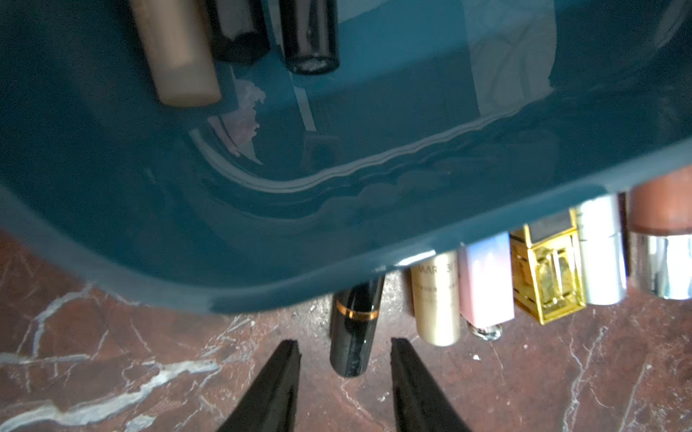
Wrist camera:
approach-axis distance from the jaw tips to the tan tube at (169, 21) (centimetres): 3.4
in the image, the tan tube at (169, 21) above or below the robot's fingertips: above
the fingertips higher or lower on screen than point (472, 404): higher
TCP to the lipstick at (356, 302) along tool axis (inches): 0.6
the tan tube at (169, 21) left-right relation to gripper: left
